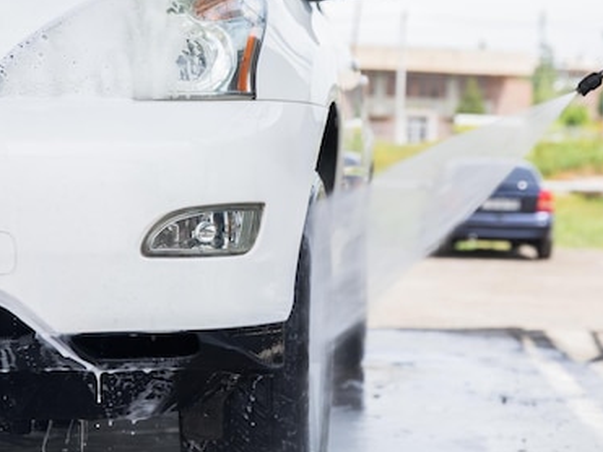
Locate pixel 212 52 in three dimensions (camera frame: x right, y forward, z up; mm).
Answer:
(-184, 2999, 356)

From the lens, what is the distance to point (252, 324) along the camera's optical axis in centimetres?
297

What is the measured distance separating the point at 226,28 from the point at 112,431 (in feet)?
8.05

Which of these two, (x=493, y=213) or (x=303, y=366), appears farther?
(x=493, y=213)

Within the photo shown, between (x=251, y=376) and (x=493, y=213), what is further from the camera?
(x=493, y=213)

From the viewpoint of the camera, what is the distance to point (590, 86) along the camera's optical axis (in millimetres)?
3978

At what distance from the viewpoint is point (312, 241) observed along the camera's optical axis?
3437 mm

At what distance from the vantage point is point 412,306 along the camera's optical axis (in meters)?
10.5

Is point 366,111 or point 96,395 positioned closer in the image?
point 96,395

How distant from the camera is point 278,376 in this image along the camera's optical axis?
330cm

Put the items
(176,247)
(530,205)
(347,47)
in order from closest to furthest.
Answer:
1. (176,247)
2. (347,47)
3. (530,205)

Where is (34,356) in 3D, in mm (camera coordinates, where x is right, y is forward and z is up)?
(-516, 2832, -253)

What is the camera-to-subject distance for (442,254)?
18.9 meters

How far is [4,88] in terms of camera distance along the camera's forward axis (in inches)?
112

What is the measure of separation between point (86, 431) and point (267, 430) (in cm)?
192

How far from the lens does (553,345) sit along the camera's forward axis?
313 inches

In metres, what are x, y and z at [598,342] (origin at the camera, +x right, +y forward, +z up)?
(1.65, 8.14, -0.65)

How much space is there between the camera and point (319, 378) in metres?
3.80

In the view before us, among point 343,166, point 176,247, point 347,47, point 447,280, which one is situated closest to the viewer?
point 176,247

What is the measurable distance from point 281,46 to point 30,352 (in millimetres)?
884

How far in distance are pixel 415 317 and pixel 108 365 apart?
6.77 metres

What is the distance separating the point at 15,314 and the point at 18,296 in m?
0.04

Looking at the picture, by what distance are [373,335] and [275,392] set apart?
5.05 meters
